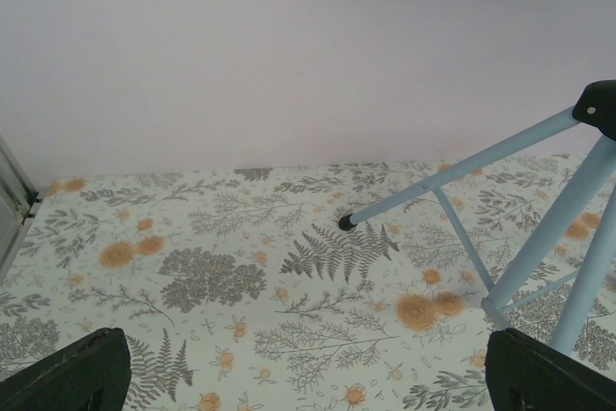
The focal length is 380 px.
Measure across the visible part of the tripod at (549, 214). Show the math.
Actual size ≈ 12.7 cm
Edges: (508, 138), (594, 298)
Apparent size = √((594 − 508)² + (298 − 138)²) = 182 px
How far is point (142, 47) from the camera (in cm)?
44.2
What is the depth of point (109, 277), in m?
0.448
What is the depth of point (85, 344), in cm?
8.0
